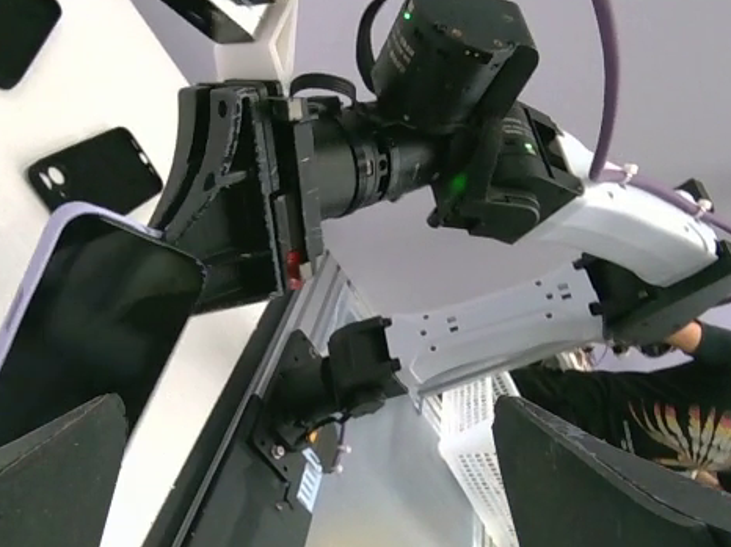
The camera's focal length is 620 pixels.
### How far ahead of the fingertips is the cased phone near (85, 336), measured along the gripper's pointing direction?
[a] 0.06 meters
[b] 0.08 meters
[b]

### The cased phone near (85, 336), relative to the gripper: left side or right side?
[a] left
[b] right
[a]

